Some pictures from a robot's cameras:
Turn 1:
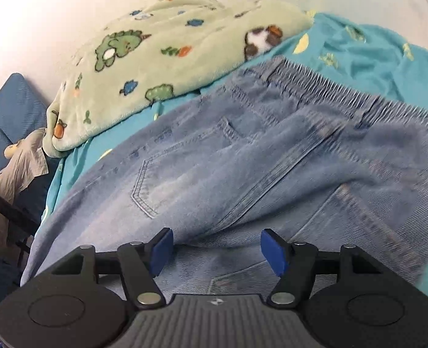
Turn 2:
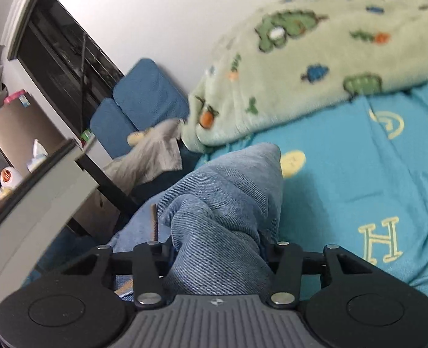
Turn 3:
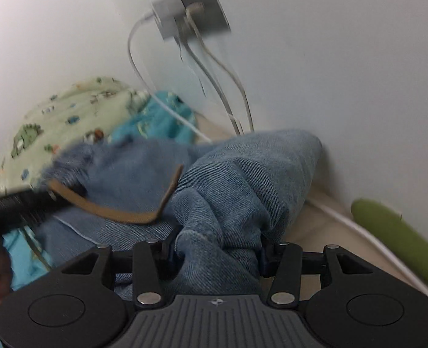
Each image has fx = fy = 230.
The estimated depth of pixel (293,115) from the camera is 23.7 cm.
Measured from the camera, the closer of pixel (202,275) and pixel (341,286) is pixel (341,286).
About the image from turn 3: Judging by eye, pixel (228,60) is 29.5 cm from the camera.
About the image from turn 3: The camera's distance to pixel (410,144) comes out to 11.5 cm.
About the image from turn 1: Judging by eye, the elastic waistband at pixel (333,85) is 22.9 cm from the camera.
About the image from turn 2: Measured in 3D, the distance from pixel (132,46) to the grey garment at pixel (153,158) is 69.2 cm.
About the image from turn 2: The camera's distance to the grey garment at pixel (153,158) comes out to 83.7 cm.
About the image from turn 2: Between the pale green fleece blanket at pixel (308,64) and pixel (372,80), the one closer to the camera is pixel (372,80).
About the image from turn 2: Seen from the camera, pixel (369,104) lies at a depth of 28.1 cm.
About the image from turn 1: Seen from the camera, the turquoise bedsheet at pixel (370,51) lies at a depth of 26.6 cm.
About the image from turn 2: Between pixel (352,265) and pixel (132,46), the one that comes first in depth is pixel (352,265).
